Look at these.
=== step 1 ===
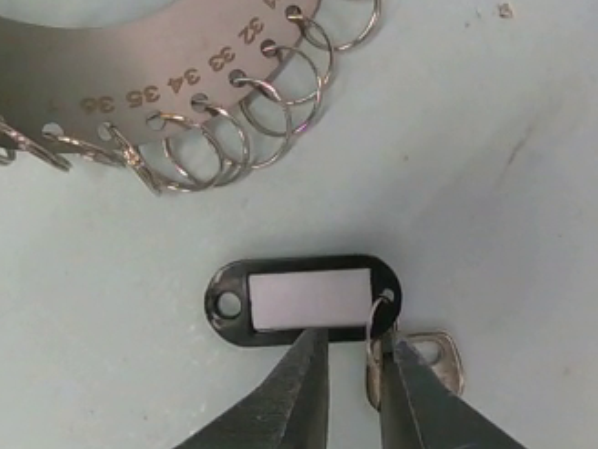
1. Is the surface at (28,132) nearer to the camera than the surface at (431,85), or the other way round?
The surface at (28,132).
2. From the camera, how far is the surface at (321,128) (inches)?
Around 7.2 inches.
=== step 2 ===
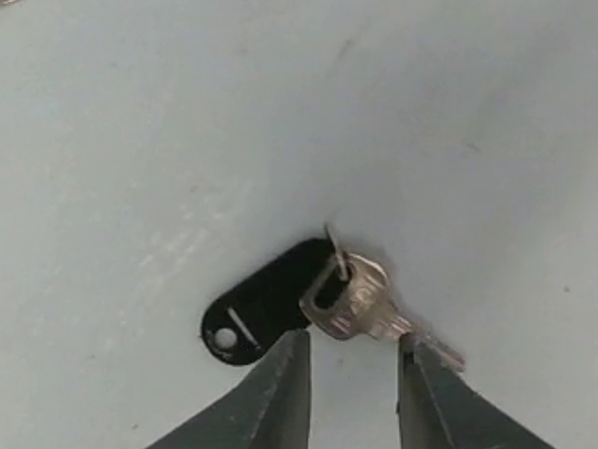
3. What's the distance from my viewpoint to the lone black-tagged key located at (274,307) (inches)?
Around 8.1 inches.
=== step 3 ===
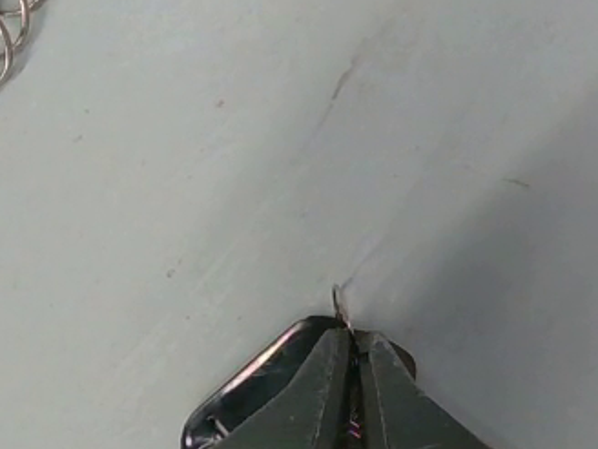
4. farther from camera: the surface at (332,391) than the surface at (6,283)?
No.
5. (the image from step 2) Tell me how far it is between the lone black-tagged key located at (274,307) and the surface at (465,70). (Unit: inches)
Around 3.4 inches.
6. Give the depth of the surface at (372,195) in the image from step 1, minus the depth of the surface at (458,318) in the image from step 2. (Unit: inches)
-1.1 inches.
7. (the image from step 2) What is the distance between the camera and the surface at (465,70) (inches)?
Around 8.0 inches.
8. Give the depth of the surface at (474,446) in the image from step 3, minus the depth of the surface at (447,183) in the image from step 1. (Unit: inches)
-3.7 inches.
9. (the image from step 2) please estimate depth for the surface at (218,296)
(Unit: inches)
Around 8.1 inches.
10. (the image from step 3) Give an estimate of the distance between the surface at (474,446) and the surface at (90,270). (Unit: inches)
Around 4.5 inches.
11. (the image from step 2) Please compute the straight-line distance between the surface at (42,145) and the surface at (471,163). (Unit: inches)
Around 4.7 inches.
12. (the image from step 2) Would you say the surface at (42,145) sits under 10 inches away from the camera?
Yes.
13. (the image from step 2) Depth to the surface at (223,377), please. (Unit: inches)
Around 8.2 inches.
